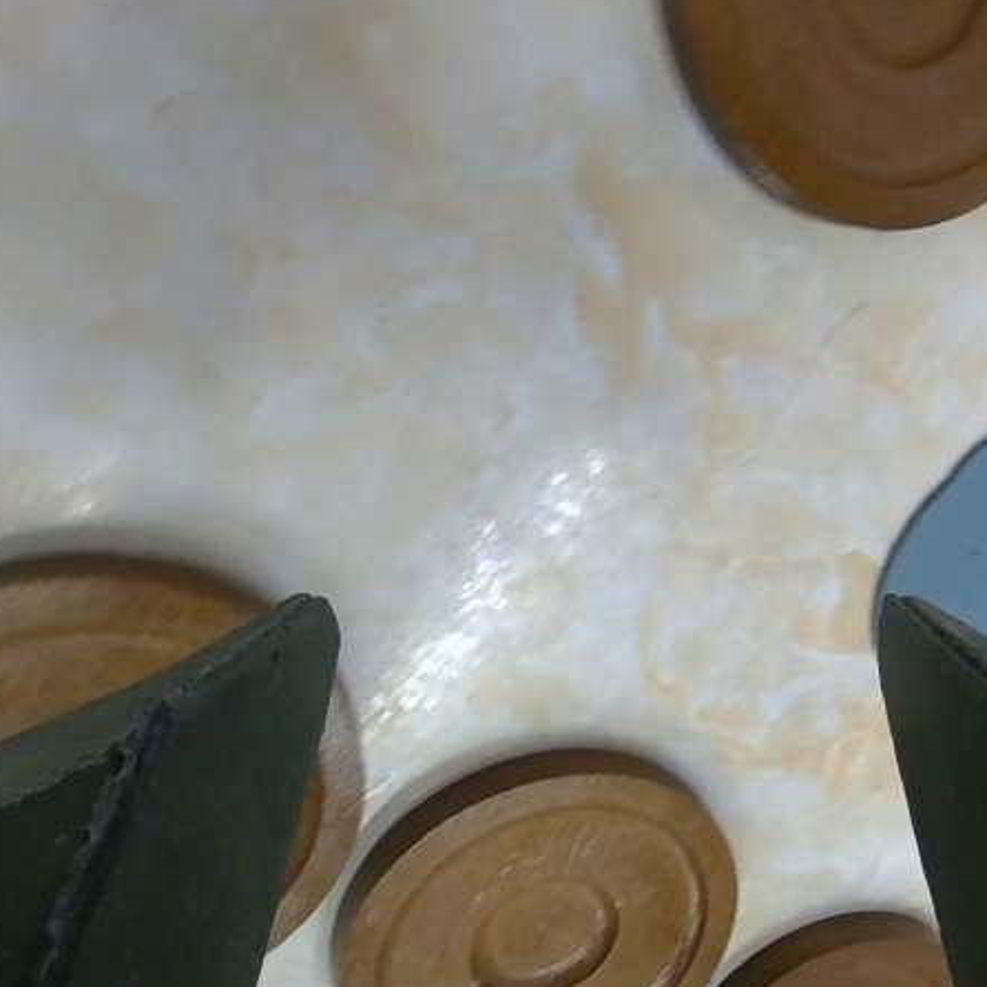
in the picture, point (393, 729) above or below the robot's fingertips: below
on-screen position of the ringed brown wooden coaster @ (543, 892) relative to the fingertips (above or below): below
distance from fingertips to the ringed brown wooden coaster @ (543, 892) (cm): 13.1
